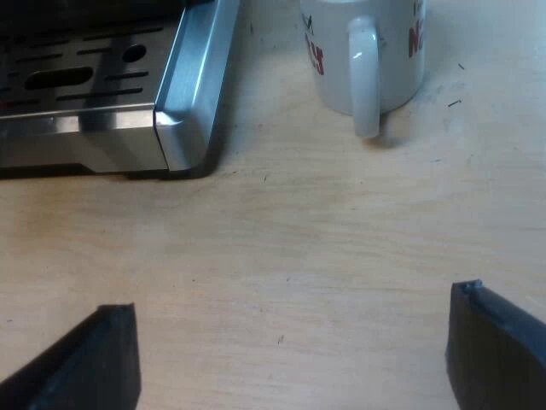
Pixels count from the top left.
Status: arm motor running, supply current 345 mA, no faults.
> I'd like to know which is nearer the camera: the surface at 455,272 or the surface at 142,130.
The surface at 455,272
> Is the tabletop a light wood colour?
Yes, it is light wood.
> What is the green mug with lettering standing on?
The mug is white, not green, and it stands on a light wooden surface.
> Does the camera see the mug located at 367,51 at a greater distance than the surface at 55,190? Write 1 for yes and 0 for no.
0
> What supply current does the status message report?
345 mA
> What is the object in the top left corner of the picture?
It is a shiny metal tray-like piece with a slotted top, like a drip tray.
